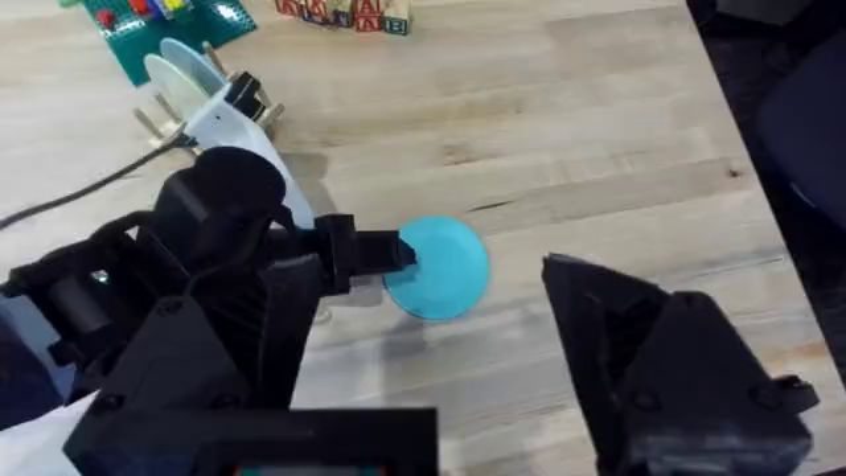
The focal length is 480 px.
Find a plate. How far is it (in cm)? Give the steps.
Pixel: (436, 288)
Opposite edges: (423, 317), (455, 219)
Apparent size = sqrt((455 - 423)^2 + (317 - 219)^2) = 103 px
True size ≈ 11.4 cm
Depth = focal length * true size / apparent size = 480 * 11.4 / 103 = 53.1 cm
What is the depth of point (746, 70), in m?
1.662
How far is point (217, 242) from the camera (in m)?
0.296
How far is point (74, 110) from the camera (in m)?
0.553
